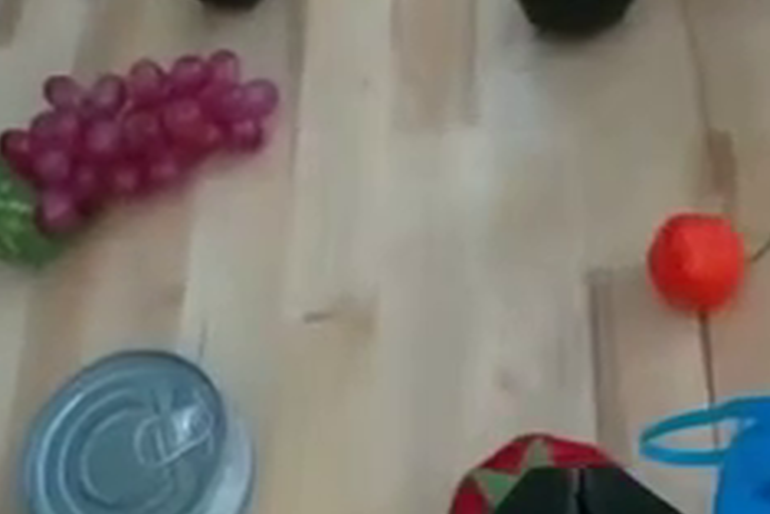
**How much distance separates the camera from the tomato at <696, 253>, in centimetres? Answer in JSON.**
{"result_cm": 40.3}

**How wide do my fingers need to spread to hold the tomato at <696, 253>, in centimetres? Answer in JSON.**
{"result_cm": 3.6}

